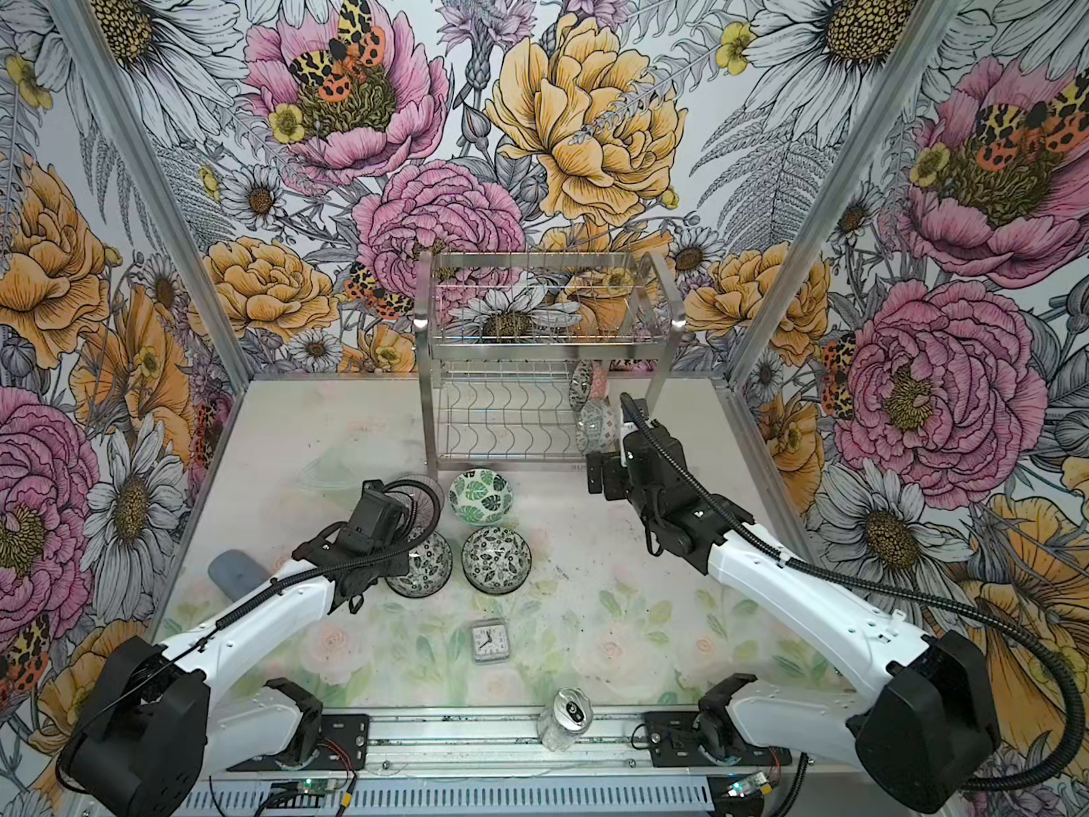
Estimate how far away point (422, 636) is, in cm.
85.2
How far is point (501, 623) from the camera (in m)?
0.85
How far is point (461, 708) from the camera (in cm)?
79.9
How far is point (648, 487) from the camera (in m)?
0.63
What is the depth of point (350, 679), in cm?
80.9
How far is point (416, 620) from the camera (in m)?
0.87
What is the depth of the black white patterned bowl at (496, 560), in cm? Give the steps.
Opposite edges: (461, 560), (532, 560)
Physical size ≈ 12.1 cm
Size in the image = 532 - 461 = 71 px
Focal length ≈ 520 px
Depth = focal length * physical size / size in the image = 520 * 12.1 / 71 = 88.6 cm
